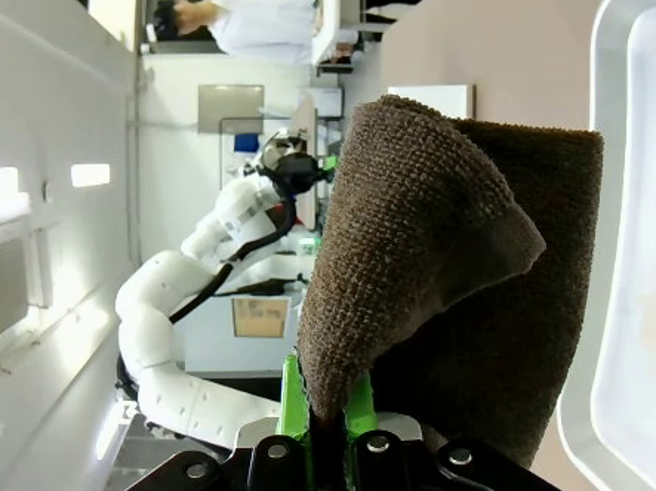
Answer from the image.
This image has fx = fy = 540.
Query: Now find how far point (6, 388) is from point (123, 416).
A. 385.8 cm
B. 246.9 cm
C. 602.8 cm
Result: B
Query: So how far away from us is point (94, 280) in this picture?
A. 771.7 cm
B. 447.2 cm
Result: B
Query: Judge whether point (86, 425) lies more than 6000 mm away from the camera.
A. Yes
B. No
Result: B
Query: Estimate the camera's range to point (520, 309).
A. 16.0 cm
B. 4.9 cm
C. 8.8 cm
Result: A
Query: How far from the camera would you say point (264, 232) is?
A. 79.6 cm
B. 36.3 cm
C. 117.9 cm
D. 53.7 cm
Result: C
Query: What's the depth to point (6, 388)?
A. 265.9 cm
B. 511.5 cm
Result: A
